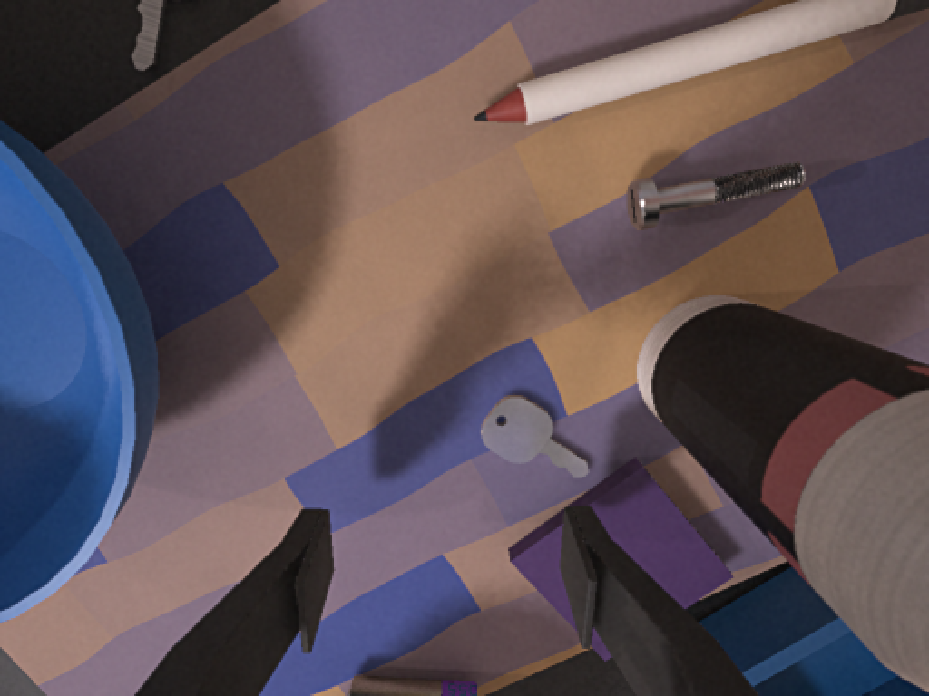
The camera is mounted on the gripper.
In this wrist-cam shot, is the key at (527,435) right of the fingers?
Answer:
Yes
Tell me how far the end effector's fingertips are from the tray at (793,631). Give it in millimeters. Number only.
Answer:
128
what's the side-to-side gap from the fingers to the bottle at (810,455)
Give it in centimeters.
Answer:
6.7 to the right
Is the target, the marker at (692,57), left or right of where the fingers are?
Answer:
right
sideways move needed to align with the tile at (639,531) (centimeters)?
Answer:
7.0 to the right
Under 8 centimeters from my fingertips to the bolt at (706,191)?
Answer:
No
